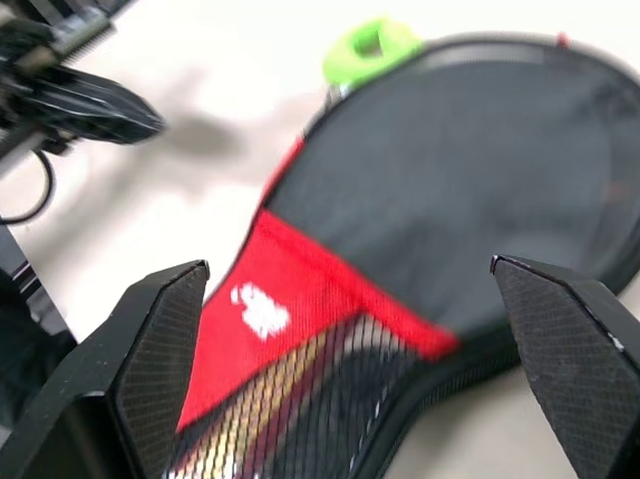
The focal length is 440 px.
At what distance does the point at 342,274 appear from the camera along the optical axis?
0.184 metres

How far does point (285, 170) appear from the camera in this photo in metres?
0.235

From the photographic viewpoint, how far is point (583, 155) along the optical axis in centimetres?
17.7

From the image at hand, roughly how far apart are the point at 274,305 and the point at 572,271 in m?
0.123

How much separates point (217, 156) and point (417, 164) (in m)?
0.146

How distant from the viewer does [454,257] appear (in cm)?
17.9

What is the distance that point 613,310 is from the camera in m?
0.074

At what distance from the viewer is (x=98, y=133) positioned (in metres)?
0.230

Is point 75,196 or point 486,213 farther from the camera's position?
point 75,196

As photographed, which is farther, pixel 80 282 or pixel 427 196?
pixel 80 282

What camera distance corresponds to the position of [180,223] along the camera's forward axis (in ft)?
0.906

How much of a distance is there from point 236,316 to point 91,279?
147 millimetres

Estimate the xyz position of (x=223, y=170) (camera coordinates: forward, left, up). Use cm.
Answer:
(28.7, 6.3, 4.5)

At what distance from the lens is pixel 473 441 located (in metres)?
0.148

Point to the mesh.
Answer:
(288,413)

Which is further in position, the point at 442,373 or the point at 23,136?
the point at 23,136

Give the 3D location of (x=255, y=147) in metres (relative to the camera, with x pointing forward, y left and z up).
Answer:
(0.285, 0.042, 0.060)

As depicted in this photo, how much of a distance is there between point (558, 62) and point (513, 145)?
0.160 feet
